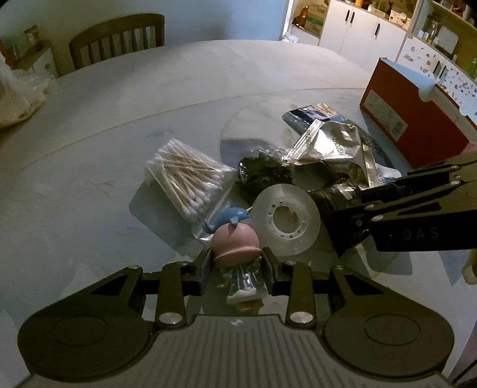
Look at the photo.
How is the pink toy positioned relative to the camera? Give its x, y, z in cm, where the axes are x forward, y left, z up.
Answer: (14.2, 0.0, -3.0)
